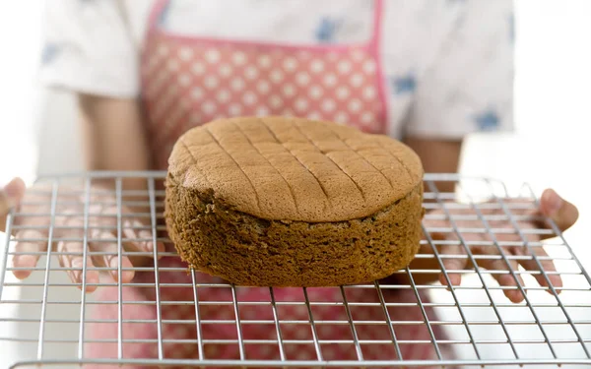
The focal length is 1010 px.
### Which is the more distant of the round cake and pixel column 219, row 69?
pixel column 219, row 69

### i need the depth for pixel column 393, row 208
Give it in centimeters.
69.1

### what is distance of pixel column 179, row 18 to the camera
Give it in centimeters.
98.4

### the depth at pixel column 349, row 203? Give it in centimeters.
66.3

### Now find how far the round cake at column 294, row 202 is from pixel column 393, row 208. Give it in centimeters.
7.6

